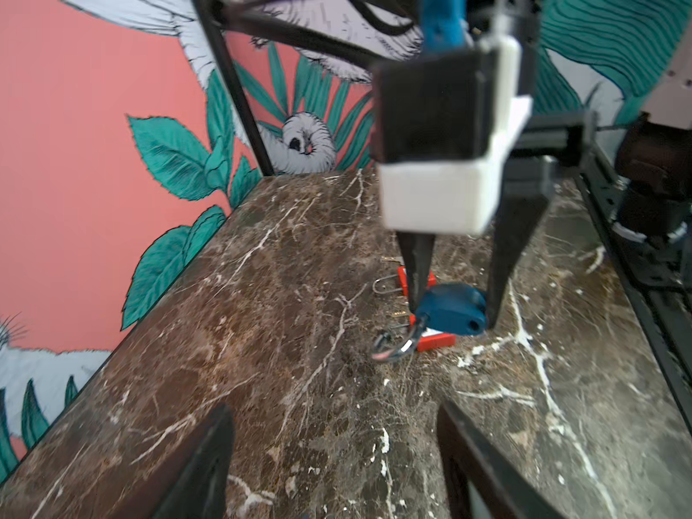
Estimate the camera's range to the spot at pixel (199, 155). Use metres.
About 0.668 m
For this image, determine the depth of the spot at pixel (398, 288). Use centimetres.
About 43.7 cm
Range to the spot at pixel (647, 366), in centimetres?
About 30.4 cm
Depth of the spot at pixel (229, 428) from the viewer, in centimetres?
About 9.4 cm
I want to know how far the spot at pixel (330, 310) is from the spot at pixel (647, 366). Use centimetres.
About 34.6 cm
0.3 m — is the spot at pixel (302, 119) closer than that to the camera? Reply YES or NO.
NO
